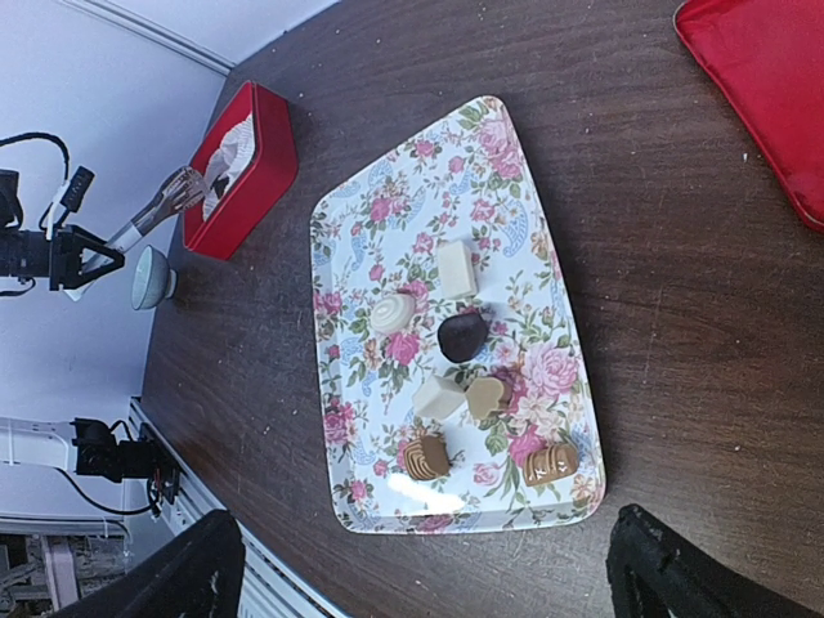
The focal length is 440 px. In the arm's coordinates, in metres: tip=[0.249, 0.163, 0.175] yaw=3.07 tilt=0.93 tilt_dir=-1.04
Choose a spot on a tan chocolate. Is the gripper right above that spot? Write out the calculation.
Tan chocolate: pixel (550, 464)
Spot straight below the gripper: (599, 475)
Error right in the image ≈ -0.026 m
Error up in the image ≈ 0.008 m
Image right, in the arm's axes = (cos(yaw), sin(yaw)) = (cos(3.07), sin(3.07)) = (-0.997, 0.072)
Image up, in the arm's axes = (-sin(yaw), cos(yaw)) = (-0.072, -0.997)
Move = error right × image right + error up × image up = -0.026 × (-0.997, 0.072) + 0.008 × (-0.072, -0.997) = (0.025, -0.010) m
Target = tip + move = (0.249, 0.163) + (0.025, -0.010) = (0.274, 0.153) m
Length of the move = √(0.025² + (-0.010)²) = 0.027 m
Lined up (within 0.02 m)? 0.027 ≥ 0.02, so no
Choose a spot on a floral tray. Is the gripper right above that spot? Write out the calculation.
Floral tray: pixel (453, 183)
Spot straight below the gripper: (599, 475)
Error right in the image ≈ -0.085 m
Error up in the image ≈ 0.208 m
Image right, in the arm's axes = (cos(yaw), sin(yaw)) = (cos(3.07), sin(3.07)) = (-0.997, 0.072)
Image up, in the arm's axes = (-sin(yaw), cos(yaw)) = (-0.072, -0.997)
Move = error right × image right + error up × image up = -0.085 × (-0.997, 0.072) + 0.208 × (-0.072, -0.997) = (0.070, -0.213) m
Target = tip + move = (0.249, 0.163) + (0.070, -0.213) = (0.319, -0.050) m
Length of the move = √(0.070² + (-0.213)²) = 0.224 m
Lined up (within 0.02 m)? 0.224 ≥ 0.02, so no
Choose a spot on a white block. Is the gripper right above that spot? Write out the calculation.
White block: pixel (456, 273)
Spot straight below the gripper: (599, 475)
Error right in the image ≈ -0.079 m
Error up in the image ≈ 0.130 m
Image right, in the arm's axes = (cos(yaw), sin(yaw)) = (cos(3.07), sin(3.07)) = (-0.997, 0.072)
Image up, in the arm's axes = (-sin(yaw), cos(yaw)) = (-0.072, -0.997)
Move = error right × image right + error up × image up = -0.079 × (-0.997, 0.072) + 0.130 × (-0.072, -0.997) = (0.069, -0.135) m
Target = tip + move = (0.249, 0.163) + (0.069, -0.135) = (0.318, 0.028) m
Length of the move = √(0.069² + (-0.135)²) = 0.152 m
Lined up (within 0.02 m)? 0.152 ≥ 0.02, so no
